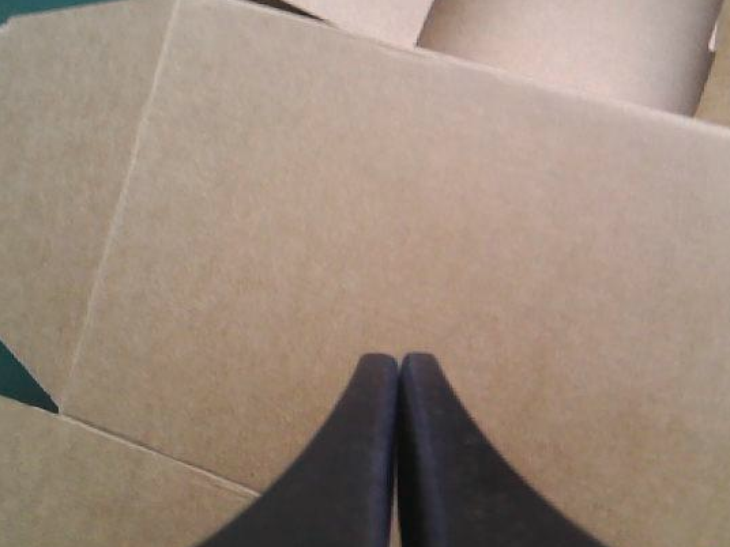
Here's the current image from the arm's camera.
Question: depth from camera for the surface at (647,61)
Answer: Approximately 0.312 meters.

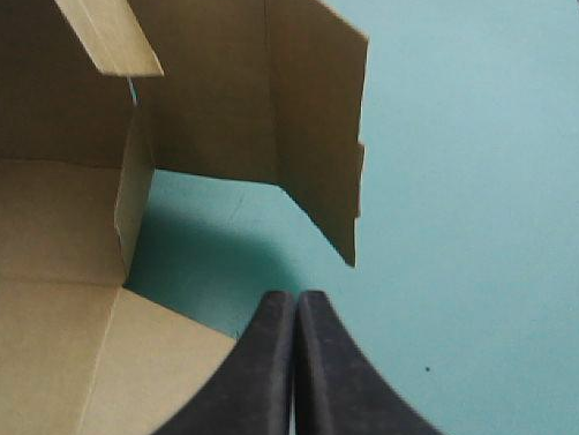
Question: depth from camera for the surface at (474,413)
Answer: Approximately 0.389 meters.

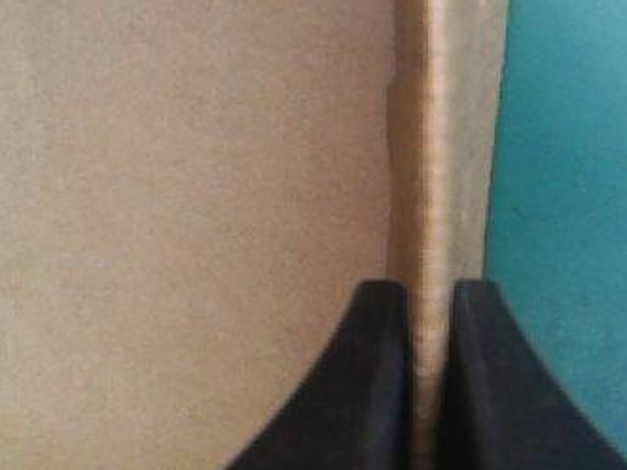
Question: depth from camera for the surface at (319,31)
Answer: Approximately 0.200 meters.

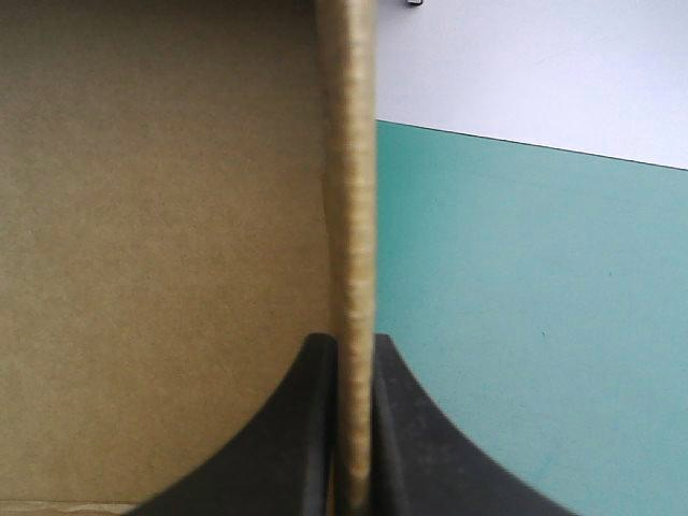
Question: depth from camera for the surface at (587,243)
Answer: Approximately 0.498 meters.

